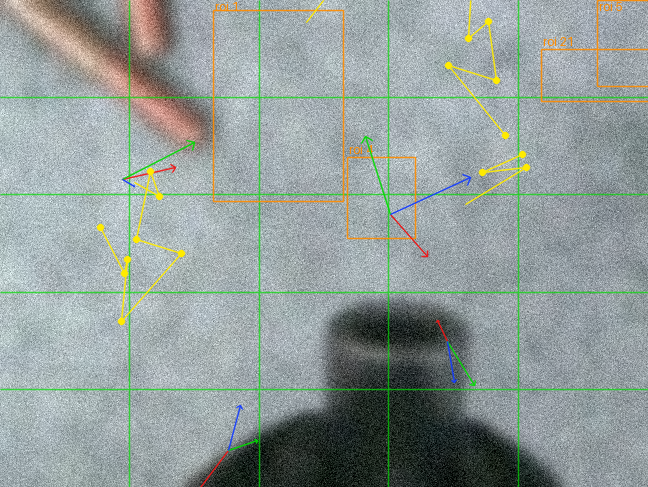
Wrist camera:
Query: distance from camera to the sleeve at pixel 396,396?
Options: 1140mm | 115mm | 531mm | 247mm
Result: 115mm
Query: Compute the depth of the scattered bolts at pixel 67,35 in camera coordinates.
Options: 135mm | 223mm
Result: 223mm
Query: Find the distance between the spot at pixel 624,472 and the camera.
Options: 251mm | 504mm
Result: 251mm
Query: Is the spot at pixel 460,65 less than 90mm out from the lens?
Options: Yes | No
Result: No
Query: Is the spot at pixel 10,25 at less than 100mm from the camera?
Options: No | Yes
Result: No
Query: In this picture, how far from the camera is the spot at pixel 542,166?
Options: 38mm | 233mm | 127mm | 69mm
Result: 233mm
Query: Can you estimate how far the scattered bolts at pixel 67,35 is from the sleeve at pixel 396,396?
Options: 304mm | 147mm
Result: 147mm
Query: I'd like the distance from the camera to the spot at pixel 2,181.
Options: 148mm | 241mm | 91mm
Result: 241mm
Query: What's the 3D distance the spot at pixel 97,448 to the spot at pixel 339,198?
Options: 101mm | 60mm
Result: 101mm
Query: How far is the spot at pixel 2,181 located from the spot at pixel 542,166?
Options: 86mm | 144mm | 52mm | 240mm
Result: 144mm
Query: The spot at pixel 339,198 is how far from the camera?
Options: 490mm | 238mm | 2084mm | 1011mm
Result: 238mm
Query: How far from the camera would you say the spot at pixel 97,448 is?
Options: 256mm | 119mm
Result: 256mm
